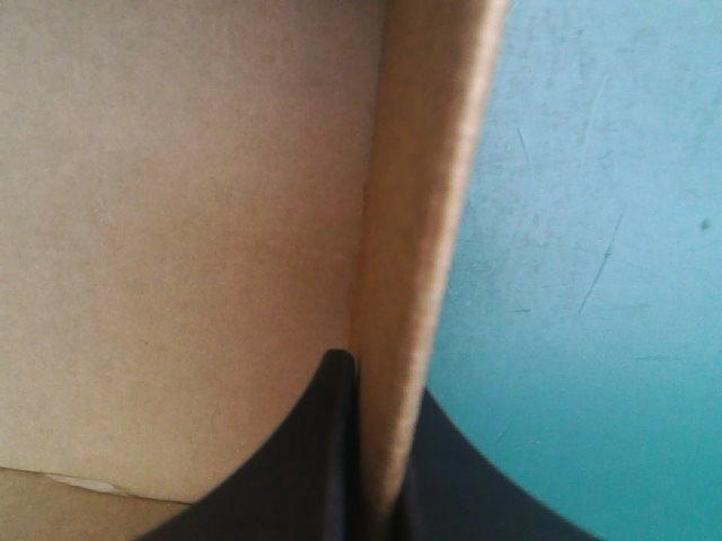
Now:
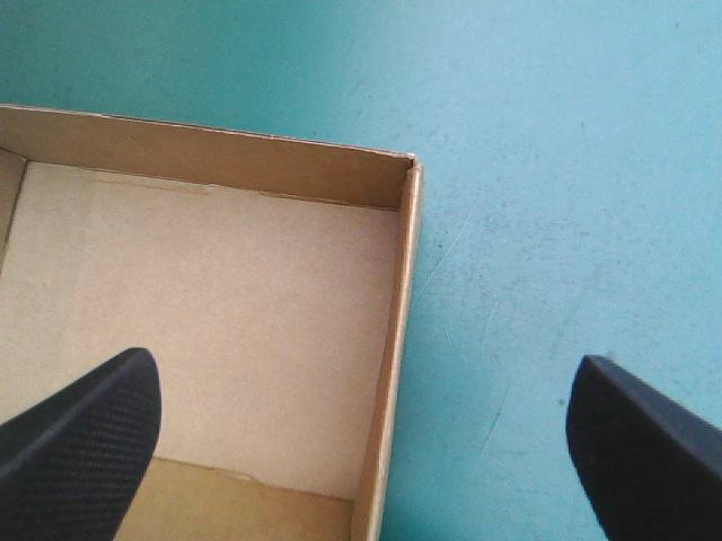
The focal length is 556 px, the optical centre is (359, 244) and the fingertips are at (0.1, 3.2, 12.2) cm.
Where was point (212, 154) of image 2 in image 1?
out of view
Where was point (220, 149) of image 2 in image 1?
out of view
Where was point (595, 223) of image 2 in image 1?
out of view
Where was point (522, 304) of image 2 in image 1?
[648, 76]
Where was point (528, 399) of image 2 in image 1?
[654, 227]
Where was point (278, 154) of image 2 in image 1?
out of view
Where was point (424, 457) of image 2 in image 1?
[495, 327]
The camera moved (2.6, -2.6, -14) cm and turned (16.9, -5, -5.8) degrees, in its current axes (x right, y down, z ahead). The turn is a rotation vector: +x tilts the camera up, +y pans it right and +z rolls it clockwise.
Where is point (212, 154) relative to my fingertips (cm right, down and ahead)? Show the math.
Match in image 1: out of view, so can't triangulate
Depth ≈ 30.4 cm
Right of the camera = (x − centre x) × depth ÷ focal length = (212 − 359) × 30.4 ÷ 556 = -8.0 cm
Down from the camera = (y − centre y) × depth ÷ focal length = (154 − 244) × 30.4 ÷ 556 = -4.9 cm
From the fingertips = (right, down, depth) − fingertips = (-8.0, -4.9, 30.4) − (0.1, 3.2, 12.2) = (-8.1, -8.1, 18.2) cm
Is that point where the fingertips would close? no
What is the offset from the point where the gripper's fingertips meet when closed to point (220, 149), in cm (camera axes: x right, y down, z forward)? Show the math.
Match in image 1: out of view, so can't triangulate
Depth ≈ 29.0 cm
Right of the camera = (x − centre x) × depth ÷ focal length = (220 − 359) × 29.0 ÷ 556 = -7.2 cm
Down from the camera = (y − centre y) × depth ÷ focal length = (149 − 244) × 29.0 ÷ 556 = -5.0 cm
From the fingertips = (right, down, depth) − fingertips = (-7.2, -5.0, 29.0) − (0.1, 3.2, 12.2) = (-7.3, -8.2, 16.8) cm
Is that point where the fingertips would close? no
